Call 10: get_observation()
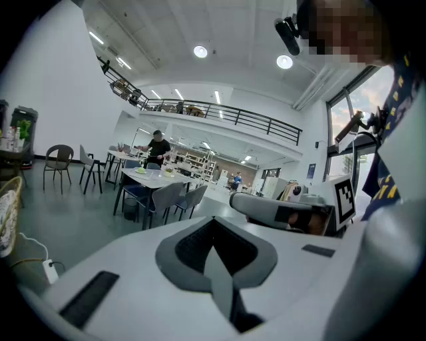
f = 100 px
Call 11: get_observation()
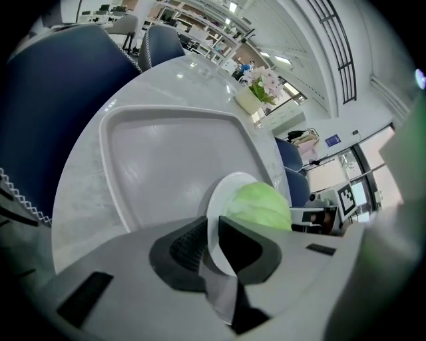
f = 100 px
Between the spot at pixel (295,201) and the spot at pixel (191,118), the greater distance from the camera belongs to the spot at pixel (295,201).
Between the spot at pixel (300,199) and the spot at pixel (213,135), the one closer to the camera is the spot at pixel (213,135).
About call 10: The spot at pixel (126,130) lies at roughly five hundred one centimetres from the camera.
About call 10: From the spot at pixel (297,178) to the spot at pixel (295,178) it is twelve centimetres.
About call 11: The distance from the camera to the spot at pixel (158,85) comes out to seventeen centimetres.
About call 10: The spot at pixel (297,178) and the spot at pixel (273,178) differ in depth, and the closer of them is the spot at pixel (297,178).
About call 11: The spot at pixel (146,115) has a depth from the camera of eleven centimetres.
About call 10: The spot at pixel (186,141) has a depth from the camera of three hundred eighty-six centimetres.
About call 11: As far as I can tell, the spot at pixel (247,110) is forty-one centimetres from the camera.
